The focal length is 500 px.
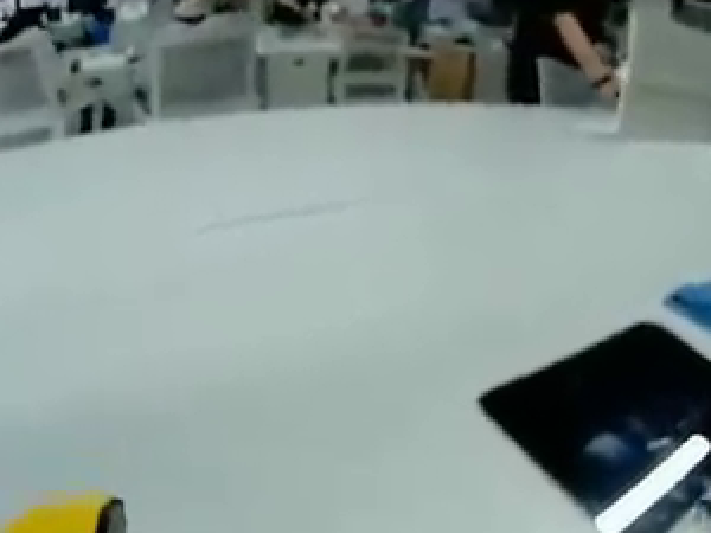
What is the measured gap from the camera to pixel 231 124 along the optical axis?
1.052 metres

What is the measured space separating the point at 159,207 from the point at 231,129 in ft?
1.387

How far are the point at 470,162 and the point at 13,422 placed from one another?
2.580 feet

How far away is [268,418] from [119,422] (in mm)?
106

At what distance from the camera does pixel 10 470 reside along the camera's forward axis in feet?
0.839

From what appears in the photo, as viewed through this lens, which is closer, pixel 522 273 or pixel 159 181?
pixel 522 273

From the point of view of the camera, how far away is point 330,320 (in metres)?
0.423

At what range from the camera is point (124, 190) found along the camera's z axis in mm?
694

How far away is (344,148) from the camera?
0.898m

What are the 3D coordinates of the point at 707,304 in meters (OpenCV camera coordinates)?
(0.366, 0.037, 0.432)

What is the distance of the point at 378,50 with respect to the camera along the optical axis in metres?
3.351

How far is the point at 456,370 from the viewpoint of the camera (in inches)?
14.54

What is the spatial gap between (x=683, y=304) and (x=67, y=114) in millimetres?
2157

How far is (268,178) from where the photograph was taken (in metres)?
0.732

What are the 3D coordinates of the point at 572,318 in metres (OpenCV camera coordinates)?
(0.202, 0.048, 0.437)

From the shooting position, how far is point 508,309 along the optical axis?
449 millimetres

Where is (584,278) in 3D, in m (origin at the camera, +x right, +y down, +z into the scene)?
(0.246, 0.012, 0.504)

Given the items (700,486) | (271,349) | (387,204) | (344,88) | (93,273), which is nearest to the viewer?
(700,486)

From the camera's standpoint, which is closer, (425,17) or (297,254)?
(297,254)

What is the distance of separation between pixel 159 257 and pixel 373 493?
0.358m

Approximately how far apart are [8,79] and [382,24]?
2.663 metres

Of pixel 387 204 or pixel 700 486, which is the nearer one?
pixel 700 486

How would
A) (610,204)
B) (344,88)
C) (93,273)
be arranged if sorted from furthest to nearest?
1. (344,88)
2. (610,204)
3. (93,273)
